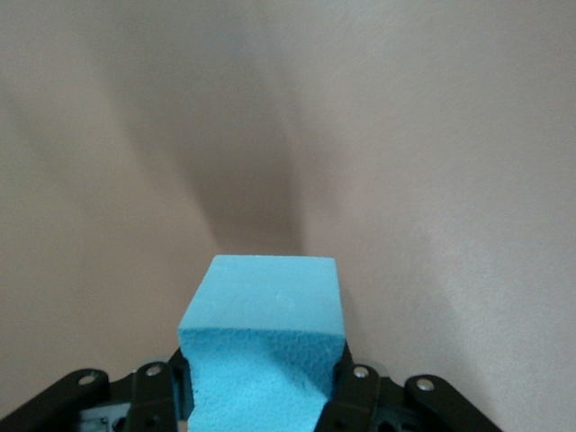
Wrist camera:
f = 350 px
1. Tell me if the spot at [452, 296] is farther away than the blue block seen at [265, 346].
Yes
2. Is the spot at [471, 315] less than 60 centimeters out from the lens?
Yes
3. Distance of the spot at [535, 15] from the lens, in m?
0.191 meters
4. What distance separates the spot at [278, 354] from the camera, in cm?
11.8 centimeters
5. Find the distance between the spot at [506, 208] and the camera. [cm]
21.8 centimeters
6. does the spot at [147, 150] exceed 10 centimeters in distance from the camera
Yes
